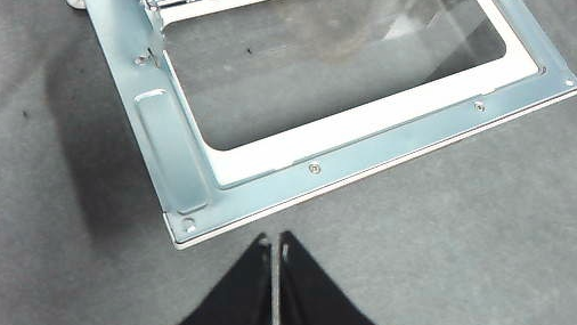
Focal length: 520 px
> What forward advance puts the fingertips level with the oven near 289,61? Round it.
Roughly 24 centimetres.
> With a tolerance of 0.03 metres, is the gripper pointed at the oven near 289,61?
Yes.
